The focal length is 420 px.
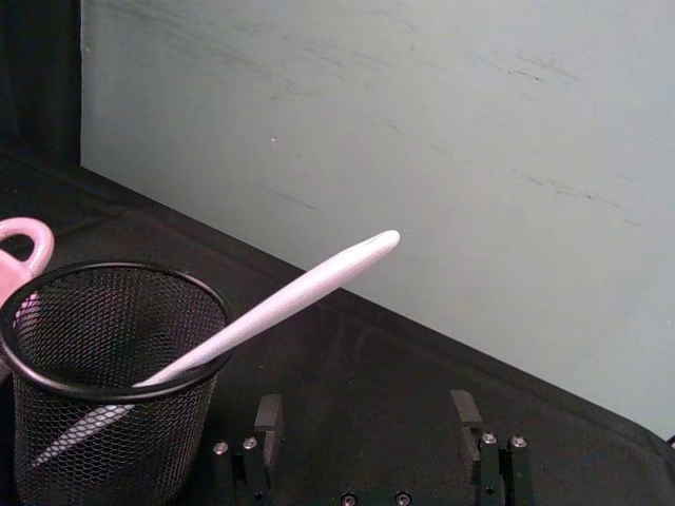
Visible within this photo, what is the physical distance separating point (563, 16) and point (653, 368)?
1.898ft

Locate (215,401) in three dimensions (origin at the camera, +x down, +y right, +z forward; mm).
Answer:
(100, -82, 280)

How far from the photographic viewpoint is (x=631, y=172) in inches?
23.59

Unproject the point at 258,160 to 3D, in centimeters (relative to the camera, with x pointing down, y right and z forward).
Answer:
(-17.3, -14.5, 77.2)

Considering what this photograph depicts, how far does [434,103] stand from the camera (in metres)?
0.65

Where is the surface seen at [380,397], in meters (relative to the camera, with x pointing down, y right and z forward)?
(0.113, 0.034, 0.325)

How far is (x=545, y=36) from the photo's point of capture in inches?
22.47

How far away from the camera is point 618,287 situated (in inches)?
26.08

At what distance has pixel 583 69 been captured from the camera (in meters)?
0.57

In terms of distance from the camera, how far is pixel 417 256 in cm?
74.7

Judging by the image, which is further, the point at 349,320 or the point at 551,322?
the point at 551,322

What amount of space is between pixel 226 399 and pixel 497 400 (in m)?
0.23

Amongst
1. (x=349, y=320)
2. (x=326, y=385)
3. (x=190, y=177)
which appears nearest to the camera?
(x=326, y=385)

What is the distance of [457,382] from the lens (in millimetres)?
366

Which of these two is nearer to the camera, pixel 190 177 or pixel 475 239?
pixel 475 239

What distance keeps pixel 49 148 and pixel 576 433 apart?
99.4 cm

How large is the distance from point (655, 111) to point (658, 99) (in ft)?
0.05

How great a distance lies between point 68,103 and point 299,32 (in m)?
0.49

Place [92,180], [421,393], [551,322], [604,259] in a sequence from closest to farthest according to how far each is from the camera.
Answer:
[421,393] < [92,180] < [604,259] < [551,322]

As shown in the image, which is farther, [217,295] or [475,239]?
[475,239]

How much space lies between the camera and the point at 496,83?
0.61m

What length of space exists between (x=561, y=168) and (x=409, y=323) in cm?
39.0

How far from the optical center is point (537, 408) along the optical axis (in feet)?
1.22
